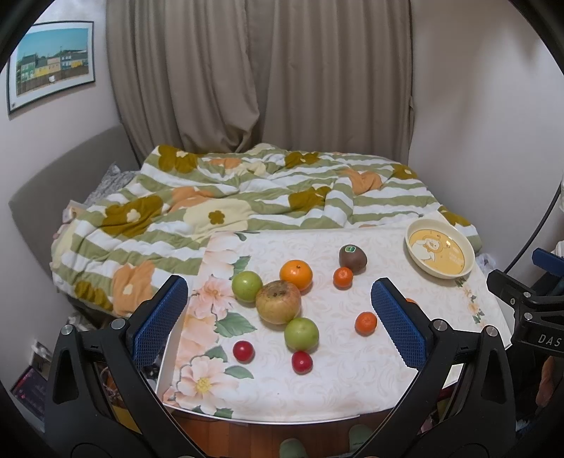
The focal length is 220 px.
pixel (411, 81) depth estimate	43 inches
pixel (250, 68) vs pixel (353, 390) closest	pixel (353, 390)
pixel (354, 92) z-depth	49 inches
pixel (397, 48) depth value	40 inches
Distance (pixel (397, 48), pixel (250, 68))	41 inches
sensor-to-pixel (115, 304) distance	22 inches
